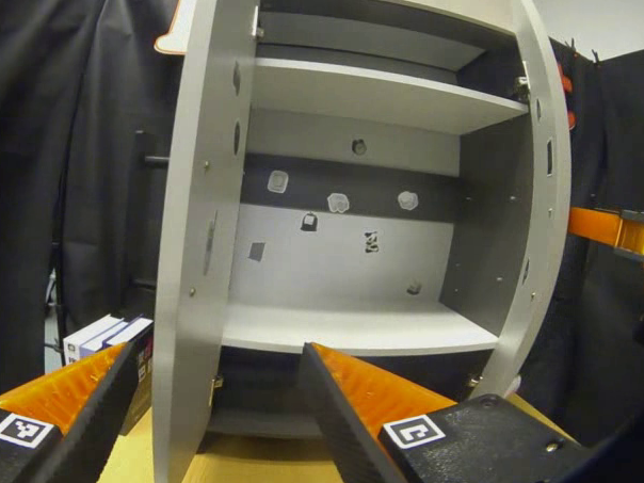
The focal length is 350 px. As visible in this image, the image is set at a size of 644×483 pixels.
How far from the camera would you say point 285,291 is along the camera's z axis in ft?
2.412

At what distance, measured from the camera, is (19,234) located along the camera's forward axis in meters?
0.491

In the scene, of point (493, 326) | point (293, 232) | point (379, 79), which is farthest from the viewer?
point (293, 232)

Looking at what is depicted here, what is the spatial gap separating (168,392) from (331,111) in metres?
0.630

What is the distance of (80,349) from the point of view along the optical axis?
18.01 inches

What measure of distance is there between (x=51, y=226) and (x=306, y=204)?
573 millimetres

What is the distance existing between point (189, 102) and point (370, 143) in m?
0.587

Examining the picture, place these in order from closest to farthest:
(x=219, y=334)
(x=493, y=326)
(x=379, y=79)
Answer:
(x=219, y=334)
(x=379, y=79)
(x=493, y=326)

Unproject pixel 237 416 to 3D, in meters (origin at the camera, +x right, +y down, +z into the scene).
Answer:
(-0.115, 0.337, 0.493)

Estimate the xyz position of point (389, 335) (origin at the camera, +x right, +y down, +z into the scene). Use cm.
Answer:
(11.7, 17.2, 53.4)

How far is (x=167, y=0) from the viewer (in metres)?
0.590

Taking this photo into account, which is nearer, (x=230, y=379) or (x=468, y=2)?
(x=468, y=2)

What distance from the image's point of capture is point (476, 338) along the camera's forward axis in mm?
527

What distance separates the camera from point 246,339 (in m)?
0.444

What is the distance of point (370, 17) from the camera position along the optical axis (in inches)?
18.76

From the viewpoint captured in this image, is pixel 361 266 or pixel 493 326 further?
pixel 361 266

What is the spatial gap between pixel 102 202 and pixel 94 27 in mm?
511

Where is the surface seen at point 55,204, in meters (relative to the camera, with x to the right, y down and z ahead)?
(-0.577, -0.080, 0.578)

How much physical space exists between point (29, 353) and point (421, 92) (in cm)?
104.7

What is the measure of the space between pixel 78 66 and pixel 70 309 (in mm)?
691

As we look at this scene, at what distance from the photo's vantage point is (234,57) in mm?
247

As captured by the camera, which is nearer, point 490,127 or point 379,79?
point 379,79

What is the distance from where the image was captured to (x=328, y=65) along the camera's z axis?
435mm
